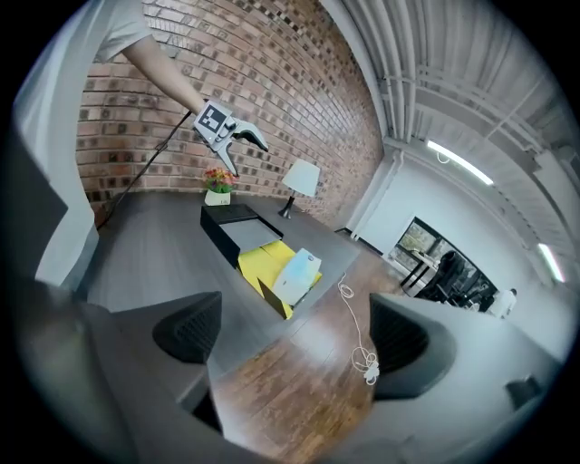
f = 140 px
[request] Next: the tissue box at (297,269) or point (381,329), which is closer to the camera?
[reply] point (381,329)
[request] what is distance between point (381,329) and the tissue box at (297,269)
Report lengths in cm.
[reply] about 27.4 centimeters
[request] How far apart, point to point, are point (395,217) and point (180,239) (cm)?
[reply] about 385.6 centimeters
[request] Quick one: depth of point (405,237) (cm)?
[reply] about 284.4 centimeters
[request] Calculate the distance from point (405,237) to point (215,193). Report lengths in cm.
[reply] about 397.5 centimeters
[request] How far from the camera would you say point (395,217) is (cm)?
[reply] about 286.7 centimeters
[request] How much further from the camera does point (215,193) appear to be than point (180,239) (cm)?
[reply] about 21.9 centimeters
